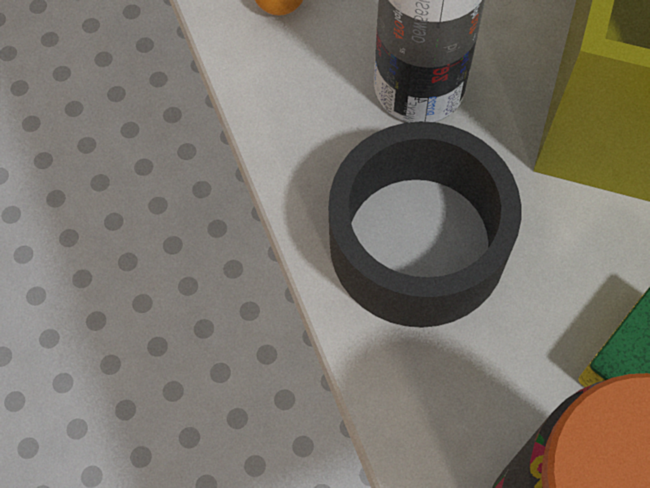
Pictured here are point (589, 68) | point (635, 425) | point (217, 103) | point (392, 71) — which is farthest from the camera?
point (217, 103)

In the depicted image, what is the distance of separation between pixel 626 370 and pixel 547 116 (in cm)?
16.1

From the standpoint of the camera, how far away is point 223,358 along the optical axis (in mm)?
1177

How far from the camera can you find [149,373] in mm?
1171

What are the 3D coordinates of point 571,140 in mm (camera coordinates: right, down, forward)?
(127, -54, 516)

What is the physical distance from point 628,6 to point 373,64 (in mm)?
157

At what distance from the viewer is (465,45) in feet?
1.654

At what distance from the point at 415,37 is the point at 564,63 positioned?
0.102 metres

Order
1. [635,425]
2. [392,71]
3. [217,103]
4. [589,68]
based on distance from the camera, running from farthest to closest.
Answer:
[217,103]
[392,71]
[589,68]
[635,425]

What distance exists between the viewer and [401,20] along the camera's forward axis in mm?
483

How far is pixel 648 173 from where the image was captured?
0.523 m

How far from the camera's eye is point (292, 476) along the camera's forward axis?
1123mm

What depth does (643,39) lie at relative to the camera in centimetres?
58.6

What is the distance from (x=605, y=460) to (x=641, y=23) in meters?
0.332

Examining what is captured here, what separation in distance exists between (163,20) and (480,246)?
927 mm

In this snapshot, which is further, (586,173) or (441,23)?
(586,173)

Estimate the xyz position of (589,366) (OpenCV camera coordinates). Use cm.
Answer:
(12.9, 6.0, 48.8)

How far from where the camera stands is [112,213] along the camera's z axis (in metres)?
1.251

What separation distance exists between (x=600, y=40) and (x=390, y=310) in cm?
16.5

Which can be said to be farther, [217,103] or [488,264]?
[217,103]

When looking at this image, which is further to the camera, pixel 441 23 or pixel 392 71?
pixel 392 71

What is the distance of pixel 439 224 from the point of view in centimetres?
54.6

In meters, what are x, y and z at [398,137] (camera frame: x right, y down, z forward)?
(0.038, -0.055, 0.513)
